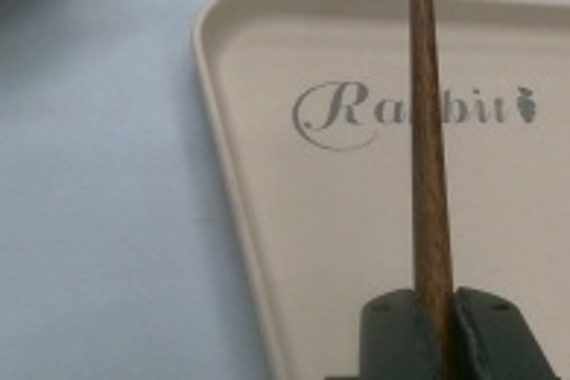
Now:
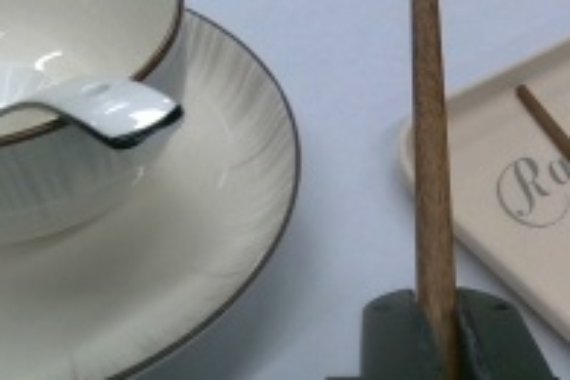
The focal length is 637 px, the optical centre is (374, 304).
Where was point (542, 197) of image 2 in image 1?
[347, 123]
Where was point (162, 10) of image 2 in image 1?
out of view
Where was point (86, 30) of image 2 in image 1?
out of view
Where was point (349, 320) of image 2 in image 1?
[30, 133]
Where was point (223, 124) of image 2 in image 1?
out of view
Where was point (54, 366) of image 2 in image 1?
out of view
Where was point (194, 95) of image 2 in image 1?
out of view
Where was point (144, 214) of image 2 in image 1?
out of view
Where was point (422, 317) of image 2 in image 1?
on the gripper
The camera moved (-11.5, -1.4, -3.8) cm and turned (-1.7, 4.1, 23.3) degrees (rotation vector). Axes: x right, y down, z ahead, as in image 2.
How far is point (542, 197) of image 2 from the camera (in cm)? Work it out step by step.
In image 1: (347, 123)
Lens distortion: small
Corrected for the turn = (347, 123) rotated by (1.7, -4.1, -23.3) degrees = (227, 136)
Shift in x = 227 - 542 = -315 px
Pixels from centre = 227 - 374 = -147 px
Depth = (focal length · move right - pixels from centre · move ahead) / shift = (637 · (-11.5) - (-147) · (-3.8)) / (-315) = (-7325.5 - 558.6) / (-315) = -7884.1 / (-315) = 25.0 cm
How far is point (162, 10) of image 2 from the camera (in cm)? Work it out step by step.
In image 1: out of view, so can't triangulate
Depth by eye ≈ 17.8 cm
